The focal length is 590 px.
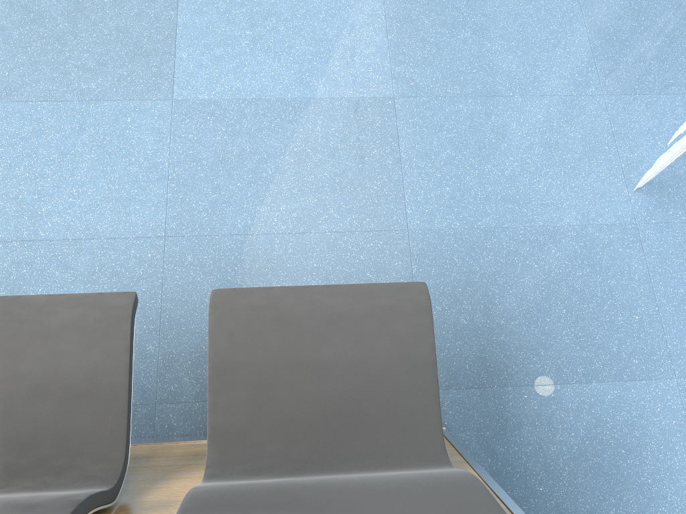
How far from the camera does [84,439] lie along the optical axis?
1.20 meters

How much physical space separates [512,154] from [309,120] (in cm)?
68

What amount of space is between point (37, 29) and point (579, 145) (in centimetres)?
188

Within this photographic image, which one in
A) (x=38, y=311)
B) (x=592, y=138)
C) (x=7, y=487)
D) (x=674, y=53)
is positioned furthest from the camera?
(x=674, y=53)

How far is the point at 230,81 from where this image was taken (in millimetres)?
1998

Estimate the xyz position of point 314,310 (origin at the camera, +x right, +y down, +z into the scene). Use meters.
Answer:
(-0.06, 0.12, 1.30)

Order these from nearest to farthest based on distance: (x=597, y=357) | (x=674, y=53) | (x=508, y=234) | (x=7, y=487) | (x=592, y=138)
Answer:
(x=7, y=487), (x=597, y=357), (x=508, y=234), (x=592, y=138), (x=674, y=53)

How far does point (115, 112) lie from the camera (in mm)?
1929

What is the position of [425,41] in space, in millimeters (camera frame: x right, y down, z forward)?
(294, -768, 2112)

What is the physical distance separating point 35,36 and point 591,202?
1.94 m

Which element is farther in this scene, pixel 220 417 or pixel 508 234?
pixel 508 234

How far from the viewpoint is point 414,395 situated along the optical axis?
50.0 inches

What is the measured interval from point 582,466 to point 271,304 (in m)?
0.98

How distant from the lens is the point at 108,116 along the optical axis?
192 centimetres

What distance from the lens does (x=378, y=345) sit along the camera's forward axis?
129cm

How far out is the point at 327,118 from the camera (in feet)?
6.46

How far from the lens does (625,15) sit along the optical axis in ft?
7.25

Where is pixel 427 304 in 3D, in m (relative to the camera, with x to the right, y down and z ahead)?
(0.19, 0.11, 1.32)

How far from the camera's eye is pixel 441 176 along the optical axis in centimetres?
192

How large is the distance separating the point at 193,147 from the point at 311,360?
3.09ft

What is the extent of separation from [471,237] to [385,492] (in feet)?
3.43

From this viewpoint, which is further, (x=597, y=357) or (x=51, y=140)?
(x=51, y=140)
